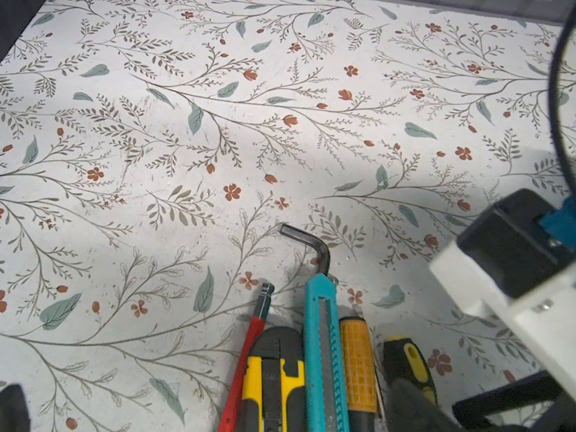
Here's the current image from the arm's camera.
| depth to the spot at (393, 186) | 370 millimetres |
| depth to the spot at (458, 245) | 186 millimetres |
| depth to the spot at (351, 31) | 477 millimetres |
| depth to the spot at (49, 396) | 222 millimetres |
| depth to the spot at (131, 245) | 283 millimetres |
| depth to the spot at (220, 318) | 275 millimetres |
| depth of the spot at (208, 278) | 286 millimetres |
